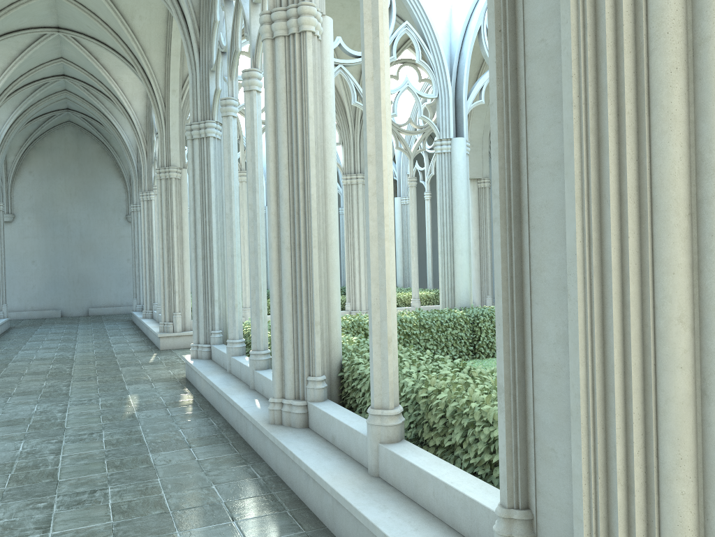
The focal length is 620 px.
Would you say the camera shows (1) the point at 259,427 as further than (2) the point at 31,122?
No

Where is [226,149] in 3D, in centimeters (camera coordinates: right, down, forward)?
(-177, -160, 837)

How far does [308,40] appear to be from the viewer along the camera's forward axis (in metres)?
5.41

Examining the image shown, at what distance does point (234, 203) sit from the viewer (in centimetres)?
835

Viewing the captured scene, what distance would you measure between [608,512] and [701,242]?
0.93 metres

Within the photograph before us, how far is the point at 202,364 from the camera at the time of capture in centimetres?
916

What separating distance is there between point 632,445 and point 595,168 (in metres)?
0.91

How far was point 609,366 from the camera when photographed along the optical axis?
2029mm

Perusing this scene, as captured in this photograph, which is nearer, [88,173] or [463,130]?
[463,130]

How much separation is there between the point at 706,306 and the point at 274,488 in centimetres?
387

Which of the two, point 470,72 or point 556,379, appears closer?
point 556,379

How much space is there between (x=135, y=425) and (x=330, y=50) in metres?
4.66

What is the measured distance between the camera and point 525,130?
239cm

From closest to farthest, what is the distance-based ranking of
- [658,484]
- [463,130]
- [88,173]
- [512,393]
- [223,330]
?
1. [658,484]
2. [512,393]
3. [223,330]
4. [463,130]
5. [88,173]

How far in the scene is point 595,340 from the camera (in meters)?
2.04

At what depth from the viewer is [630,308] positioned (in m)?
2.00

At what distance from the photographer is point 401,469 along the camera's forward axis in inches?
150

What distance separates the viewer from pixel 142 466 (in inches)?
221

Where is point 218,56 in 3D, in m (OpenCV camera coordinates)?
(-2.06, -3.13, 9.15)

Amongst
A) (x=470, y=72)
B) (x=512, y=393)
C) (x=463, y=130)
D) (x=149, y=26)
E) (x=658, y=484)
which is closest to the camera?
(x=658, y=484)

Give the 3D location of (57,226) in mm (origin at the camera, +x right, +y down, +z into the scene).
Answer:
(-11910, -1678, 24591)

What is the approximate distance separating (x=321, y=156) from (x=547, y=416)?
3758mm

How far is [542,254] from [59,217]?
25652 millimetres
